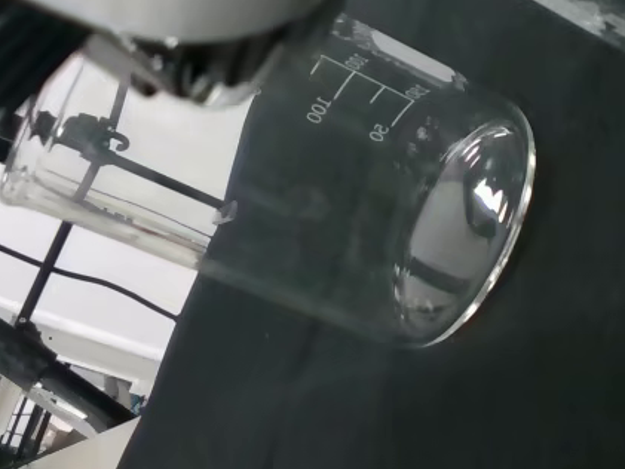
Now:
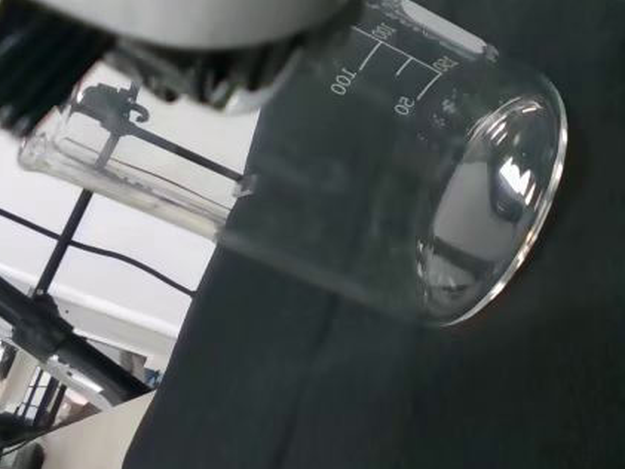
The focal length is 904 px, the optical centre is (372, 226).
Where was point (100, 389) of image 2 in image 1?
[84, 416]
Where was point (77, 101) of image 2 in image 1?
[59, 134]
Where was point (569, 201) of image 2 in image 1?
[538, 224]
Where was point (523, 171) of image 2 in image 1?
[495, 191]
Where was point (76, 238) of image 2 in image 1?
[58, 265]
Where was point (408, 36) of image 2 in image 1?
[380, 66]
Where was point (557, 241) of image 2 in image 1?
[527, 263]
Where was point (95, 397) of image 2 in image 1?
[80, 423]
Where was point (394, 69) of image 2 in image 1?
[367, 97]
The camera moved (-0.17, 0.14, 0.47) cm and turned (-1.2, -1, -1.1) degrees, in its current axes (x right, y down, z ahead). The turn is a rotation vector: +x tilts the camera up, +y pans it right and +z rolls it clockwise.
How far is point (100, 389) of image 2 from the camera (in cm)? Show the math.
In image 1: (84, 416)
Lens distortion: small
Corrected for the turn = (84, 416) rotated by (1.2, 1, 1.1) degrees = (99, 390)
Disparity in x = 99 - 100 = -1 px, too small to triangulate
Estimated depth ~ 62.4 cm
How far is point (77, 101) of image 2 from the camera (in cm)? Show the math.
In image 1: (59, 134)
Lens distortion: small
Corrected for the turn = (59, 134) rotated by (1.2, 1, 1.1) degrees = (78, 110)
Disparity in y = 110 - 101 = 9 px, too small to triangulate
Estimated depth ~ 16.7 cm
